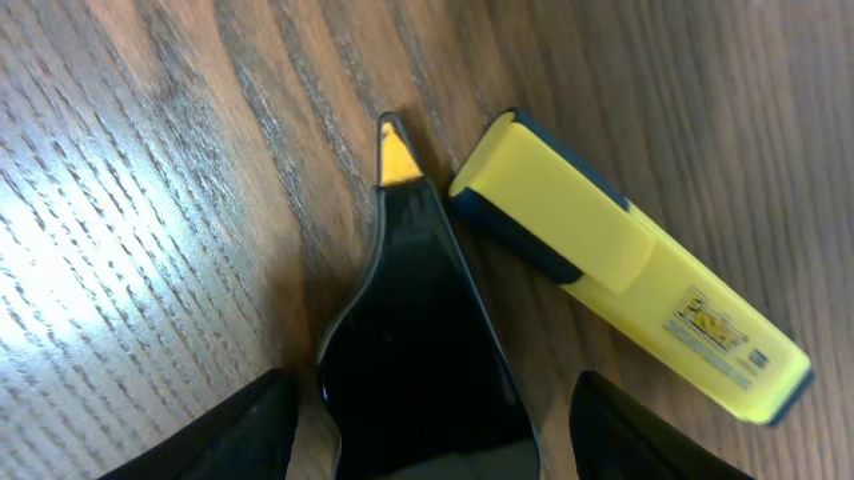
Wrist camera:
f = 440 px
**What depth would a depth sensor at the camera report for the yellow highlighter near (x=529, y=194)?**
approx. 8.4 centimetres

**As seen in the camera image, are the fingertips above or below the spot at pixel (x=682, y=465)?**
above

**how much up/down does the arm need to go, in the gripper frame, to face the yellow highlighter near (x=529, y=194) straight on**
4.3 centimetres up

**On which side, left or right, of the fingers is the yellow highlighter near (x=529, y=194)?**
right

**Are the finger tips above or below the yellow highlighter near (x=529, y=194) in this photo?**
below

